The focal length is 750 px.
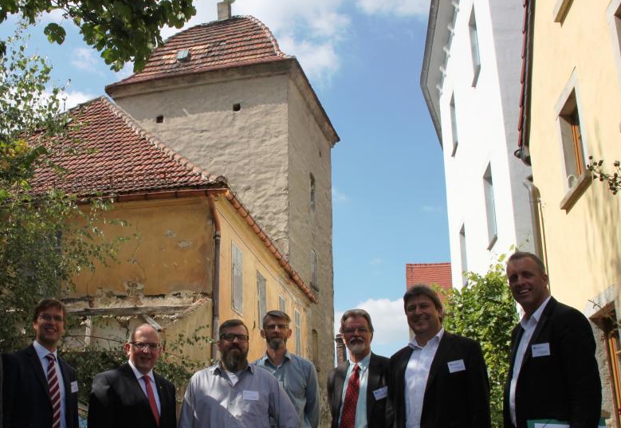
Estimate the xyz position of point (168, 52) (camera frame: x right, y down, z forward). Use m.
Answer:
(-4.89, -5.57, 25.76)

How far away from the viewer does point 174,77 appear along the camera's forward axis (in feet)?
78.6

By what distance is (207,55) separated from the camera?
25.1 metres

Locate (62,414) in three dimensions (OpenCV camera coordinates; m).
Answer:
(-1.65, 1.33, 4.91)

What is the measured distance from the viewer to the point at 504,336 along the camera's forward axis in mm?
11972

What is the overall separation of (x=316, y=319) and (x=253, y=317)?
350 inches

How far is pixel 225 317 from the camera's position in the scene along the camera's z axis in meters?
14.5

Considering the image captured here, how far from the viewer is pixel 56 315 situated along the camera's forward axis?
5.06 metres

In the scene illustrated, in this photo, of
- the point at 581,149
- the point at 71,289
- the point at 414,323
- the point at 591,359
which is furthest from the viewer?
the point at 71,289

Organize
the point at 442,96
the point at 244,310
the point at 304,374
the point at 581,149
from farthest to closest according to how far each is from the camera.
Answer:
the point at 442,96
the point at 244,310
the point at 581,149
the point at 304,374

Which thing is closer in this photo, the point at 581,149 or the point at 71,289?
the point at 581,149

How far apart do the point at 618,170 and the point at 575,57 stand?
2.02 m

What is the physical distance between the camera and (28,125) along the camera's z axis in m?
9.64

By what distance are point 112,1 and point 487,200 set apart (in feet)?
32.1

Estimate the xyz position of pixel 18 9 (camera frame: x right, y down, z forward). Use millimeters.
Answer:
(-2825, -1977, 7188)

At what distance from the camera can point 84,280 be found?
14006 mm

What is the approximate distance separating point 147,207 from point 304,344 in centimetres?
1039

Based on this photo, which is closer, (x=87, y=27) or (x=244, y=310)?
(x=87, y=27)

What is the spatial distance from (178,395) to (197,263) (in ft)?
10.5

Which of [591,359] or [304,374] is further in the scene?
[304,374]

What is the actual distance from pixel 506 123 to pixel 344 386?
8.43 meters

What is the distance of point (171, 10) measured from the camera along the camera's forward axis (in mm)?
6674

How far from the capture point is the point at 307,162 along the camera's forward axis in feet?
82.4
